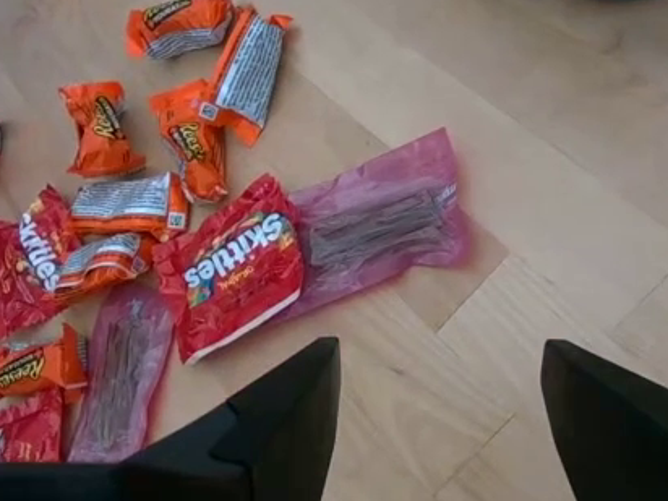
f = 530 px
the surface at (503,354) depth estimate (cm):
20.6
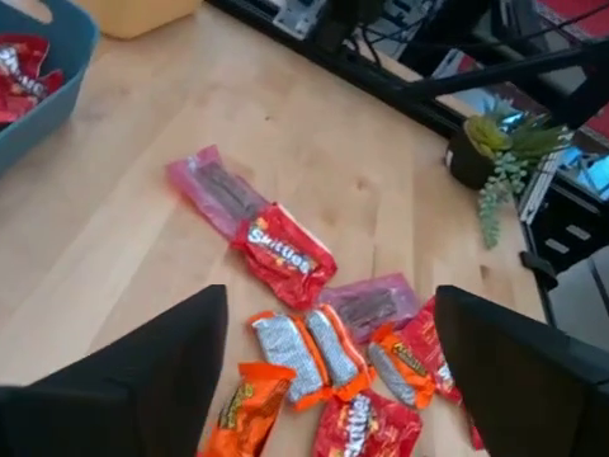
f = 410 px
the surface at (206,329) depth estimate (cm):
9.2
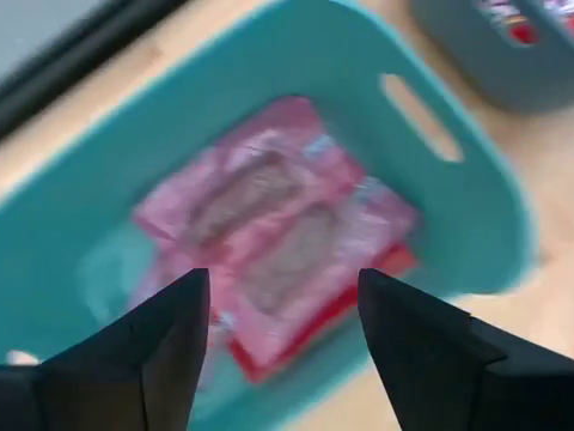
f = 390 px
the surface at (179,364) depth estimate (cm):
7.5
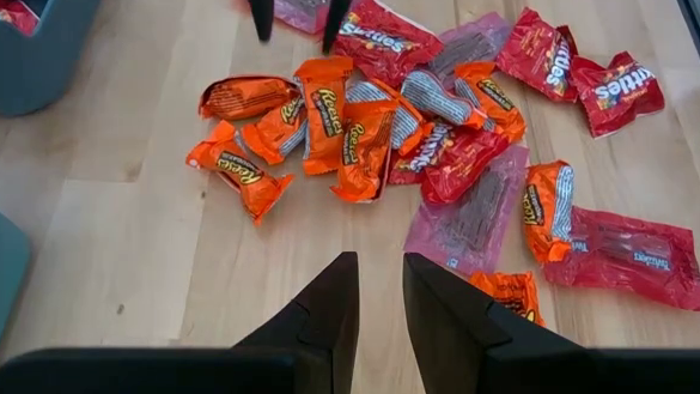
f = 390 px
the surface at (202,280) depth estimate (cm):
23.9
